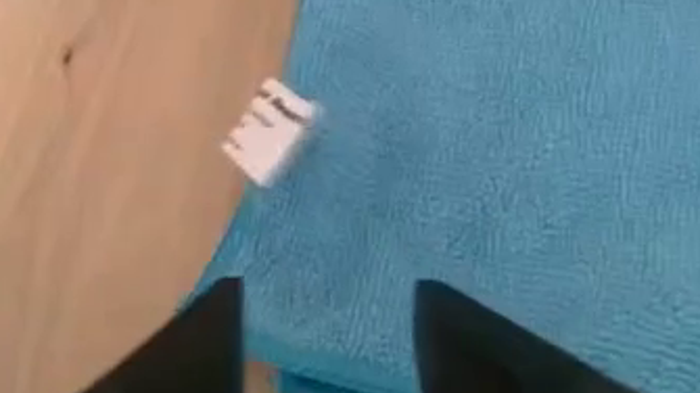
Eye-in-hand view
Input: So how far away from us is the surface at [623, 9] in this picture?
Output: 173 mm
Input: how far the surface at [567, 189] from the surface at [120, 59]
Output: 120 mm
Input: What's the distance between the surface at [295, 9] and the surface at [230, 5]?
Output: 18 mm
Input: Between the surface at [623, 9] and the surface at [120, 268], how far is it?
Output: 139 mm
